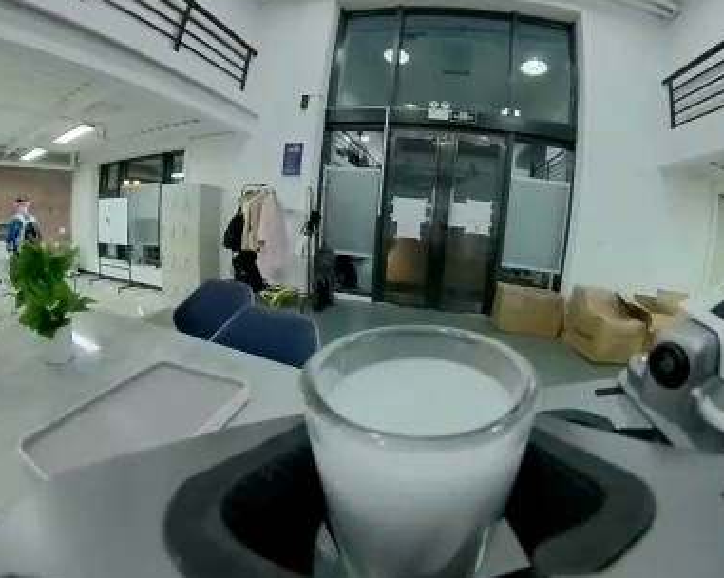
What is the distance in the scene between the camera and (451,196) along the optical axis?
3688 mm

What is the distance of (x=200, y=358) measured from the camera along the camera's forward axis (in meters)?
0.749

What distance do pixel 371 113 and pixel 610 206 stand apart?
3.560m

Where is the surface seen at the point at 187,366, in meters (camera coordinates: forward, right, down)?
(0.650, -0.422, 0.184)

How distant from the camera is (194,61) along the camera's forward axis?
2620 millimetres

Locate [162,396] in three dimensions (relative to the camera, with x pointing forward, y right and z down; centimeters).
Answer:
(54.1, -42.0, 22.2)

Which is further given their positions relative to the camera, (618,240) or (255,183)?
(255,183)

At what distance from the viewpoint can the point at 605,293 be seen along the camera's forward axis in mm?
2534

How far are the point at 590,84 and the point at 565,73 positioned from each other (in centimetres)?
52.6

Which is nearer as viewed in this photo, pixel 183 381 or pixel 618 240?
pixel 183 381

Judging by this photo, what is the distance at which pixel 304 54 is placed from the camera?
3.584 metres

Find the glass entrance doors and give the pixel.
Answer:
[453, 187]

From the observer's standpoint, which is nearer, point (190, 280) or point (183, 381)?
point (183, 381)

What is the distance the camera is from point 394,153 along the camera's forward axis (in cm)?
377.6

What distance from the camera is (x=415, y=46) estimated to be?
3432mm

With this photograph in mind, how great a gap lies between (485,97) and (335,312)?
143.01 inches

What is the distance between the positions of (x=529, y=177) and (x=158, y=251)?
6436mm

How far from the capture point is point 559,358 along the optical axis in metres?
2.516
